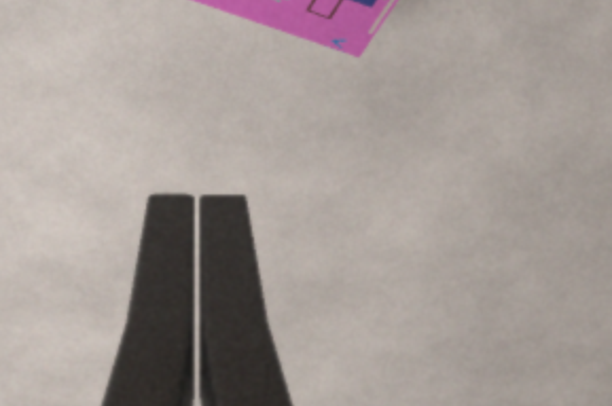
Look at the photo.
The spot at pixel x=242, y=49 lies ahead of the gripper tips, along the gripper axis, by 19.5 centimetres.
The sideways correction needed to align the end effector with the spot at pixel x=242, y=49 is 2.0 centimetres to the right.
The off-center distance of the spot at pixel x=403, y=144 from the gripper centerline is 9.4 centimetres to the right.
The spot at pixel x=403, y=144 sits 39.7 centimetres from the camera.
